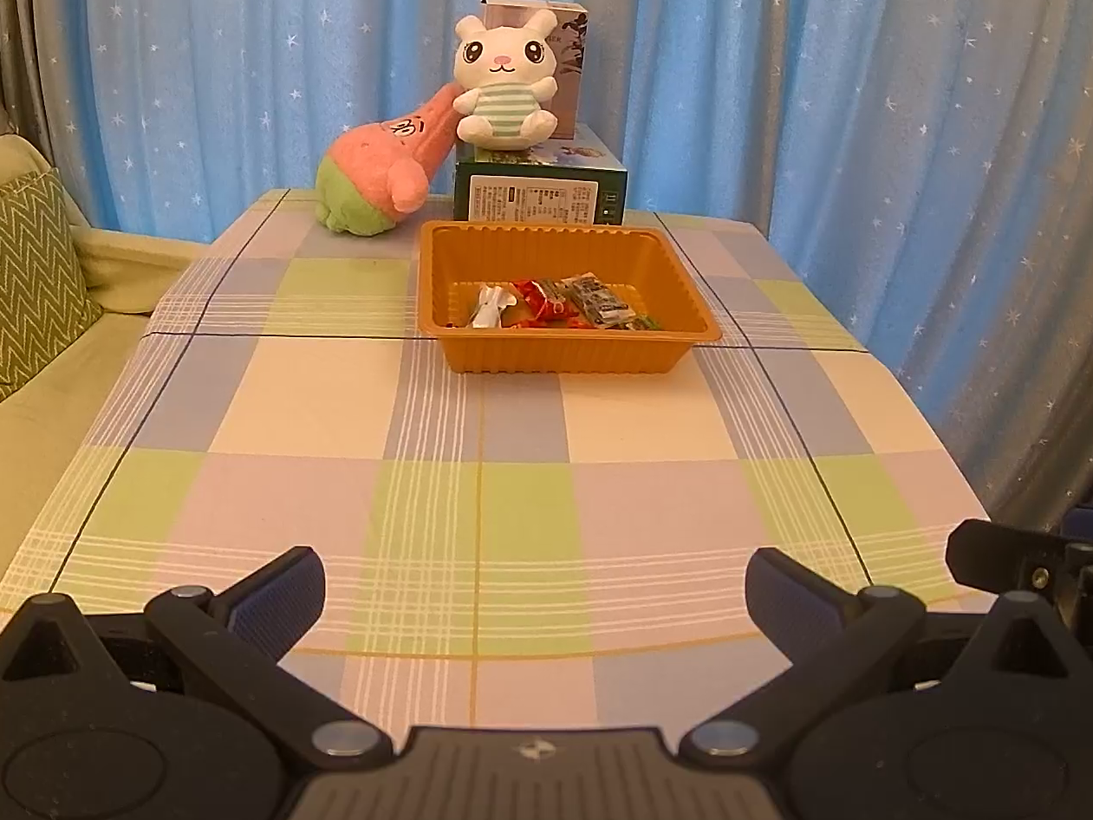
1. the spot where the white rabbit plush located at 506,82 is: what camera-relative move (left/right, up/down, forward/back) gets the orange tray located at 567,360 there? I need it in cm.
Left by 6.3 cm, up by 33.4 cm, forward by 10.7 cm.
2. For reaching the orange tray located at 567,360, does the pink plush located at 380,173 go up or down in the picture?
Down.
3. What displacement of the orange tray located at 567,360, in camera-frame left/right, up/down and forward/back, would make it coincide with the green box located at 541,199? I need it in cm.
Left by 2.2 cm, up by 19.9 cm, forward by 15.1 cm.
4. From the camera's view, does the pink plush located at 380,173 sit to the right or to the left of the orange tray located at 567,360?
Left.
